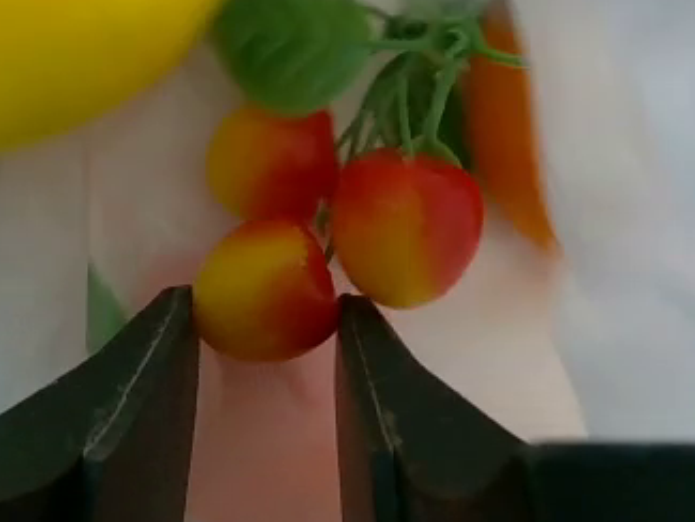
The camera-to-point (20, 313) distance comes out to 0.151 meters.
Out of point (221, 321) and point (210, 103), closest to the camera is point (221, 321).
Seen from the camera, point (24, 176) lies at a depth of 0.150 meters.
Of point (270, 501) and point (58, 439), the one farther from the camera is point (270, 501).
